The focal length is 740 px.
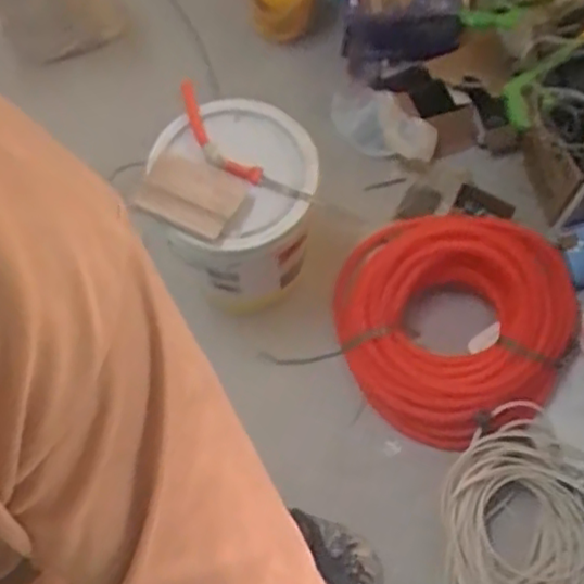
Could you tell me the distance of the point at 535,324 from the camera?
1.464 meters

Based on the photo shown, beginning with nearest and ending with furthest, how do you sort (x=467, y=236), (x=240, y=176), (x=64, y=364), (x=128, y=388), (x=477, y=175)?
(x=64, y=364), (x=128, y=388), (x=240, y=176), (x=467, y=236), (x=477, y=175)

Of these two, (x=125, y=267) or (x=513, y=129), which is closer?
(x=125, y=267)

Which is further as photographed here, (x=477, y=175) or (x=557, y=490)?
(x=477, y=175)

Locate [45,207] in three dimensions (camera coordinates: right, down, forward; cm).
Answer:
(-7.4, -2.5, 23.0)

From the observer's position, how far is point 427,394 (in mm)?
1440

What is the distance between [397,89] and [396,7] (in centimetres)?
20.4

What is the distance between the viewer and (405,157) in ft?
5.373

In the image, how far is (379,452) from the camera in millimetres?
1461

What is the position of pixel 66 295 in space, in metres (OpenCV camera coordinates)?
(-0.069, 0.001, 0.231)

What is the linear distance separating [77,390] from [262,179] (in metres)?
1.047

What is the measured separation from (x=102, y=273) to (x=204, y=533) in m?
0.133

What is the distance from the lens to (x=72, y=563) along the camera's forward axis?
0.294m

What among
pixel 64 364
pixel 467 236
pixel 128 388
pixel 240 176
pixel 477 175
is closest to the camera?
pixel 64 364

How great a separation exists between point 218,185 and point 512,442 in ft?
2.345

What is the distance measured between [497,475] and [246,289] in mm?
582

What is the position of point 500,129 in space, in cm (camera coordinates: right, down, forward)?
(44.0, -34.1, 156.0)

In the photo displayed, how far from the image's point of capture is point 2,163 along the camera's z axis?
0.221 metres

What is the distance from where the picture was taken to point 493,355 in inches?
52.85

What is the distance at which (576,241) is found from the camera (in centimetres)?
147.2

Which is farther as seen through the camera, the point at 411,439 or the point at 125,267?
the point at 411,439

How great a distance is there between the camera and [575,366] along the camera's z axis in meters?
1.368

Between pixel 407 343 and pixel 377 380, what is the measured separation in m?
0.101
